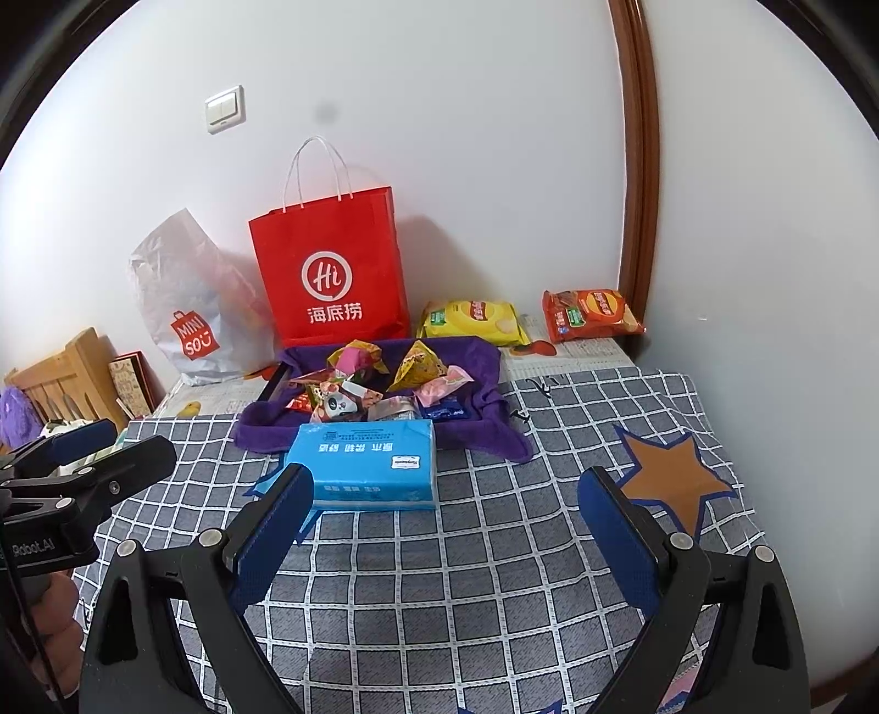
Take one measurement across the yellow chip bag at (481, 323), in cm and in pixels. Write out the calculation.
Physical size ≈ 17.1 cm
Edges: (421, 320), (520, 325)
Size in pixels = √((520 - 421)² + (325 - 320)²) = 99 px
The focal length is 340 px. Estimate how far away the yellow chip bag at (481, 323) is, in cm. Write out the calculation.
Depth = focal length · physical size / size in pixels = 340 · 17.1 / 99 = 58.7 cm
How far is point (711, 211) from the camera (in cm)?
36.9
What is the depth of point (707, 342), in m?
0.45
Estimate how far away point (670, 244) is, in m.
0.50
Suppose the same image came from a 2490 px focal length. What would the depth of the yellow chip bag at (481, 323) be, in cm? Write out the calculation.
Depth = focal length · physical size / size in pixels = 2490 · 17.1 / 99 = 430.1 cm
